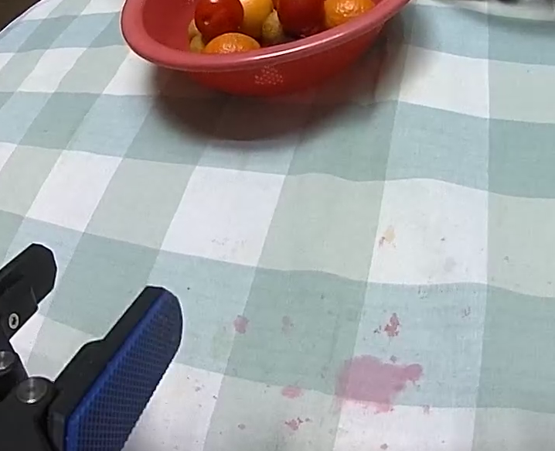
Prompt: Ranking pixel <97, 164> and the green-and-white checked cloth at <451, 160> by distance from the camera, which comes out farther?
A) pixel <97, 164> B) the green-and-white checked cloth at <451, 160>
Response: A

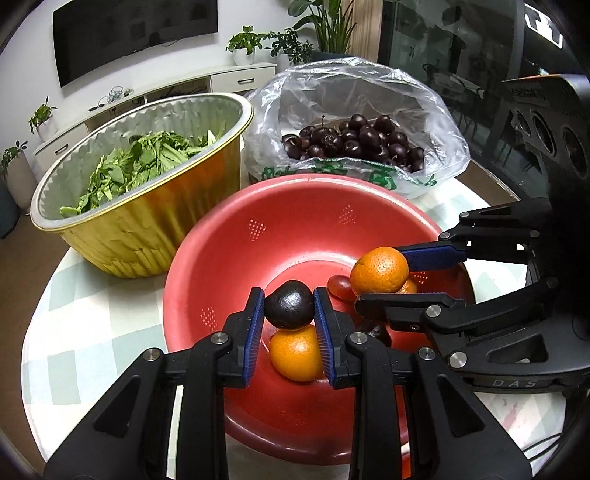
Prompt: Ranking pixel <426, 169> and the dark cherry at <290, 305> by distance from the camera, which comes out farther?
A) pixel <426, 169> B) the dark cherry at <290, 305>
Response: A

